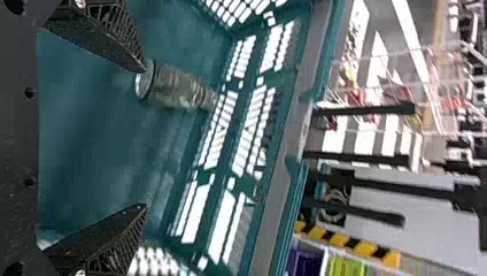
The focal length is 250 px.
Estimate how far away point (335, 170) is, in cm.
207.5
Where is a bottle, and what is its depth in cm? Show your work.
Pixel: (177, 89)
Edges: (137, 76), (215, 103)
Span in pixels = sqrt((215 - 137)^2 + (103 - 76)^2) = 83 px
True span ≈ 14.6 cm
Distance = focal length * true span / span in pixels = 250 * 14.6 / 83 = 44.0 cm
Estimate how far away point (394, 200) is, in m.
1.768
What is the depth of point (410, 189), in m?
1.029
